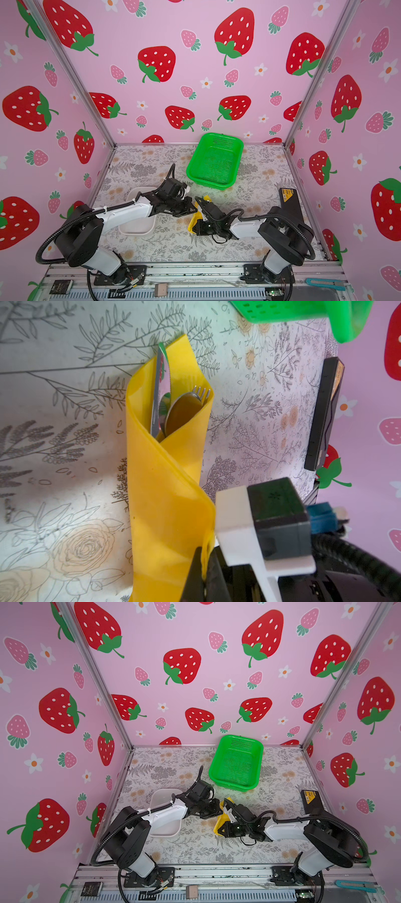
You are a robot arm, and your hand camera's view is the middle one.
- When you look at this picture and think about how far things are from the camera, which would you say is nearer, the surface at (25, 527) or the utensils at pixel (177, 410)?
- The surface at (25, 527)
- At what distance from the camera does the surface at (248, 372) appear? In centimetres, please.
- 21.0 cm
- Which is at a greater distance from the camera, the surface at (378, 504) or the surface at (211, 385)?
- The surface at (378, 504)
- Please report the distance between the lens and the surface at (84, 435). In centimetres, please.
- 11.1 cm
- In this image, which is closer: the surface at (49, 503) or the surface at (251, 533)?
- The surface at (251, 533)
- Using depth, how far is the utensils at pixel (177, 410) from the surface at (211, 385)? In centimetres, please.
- 5.1 cm
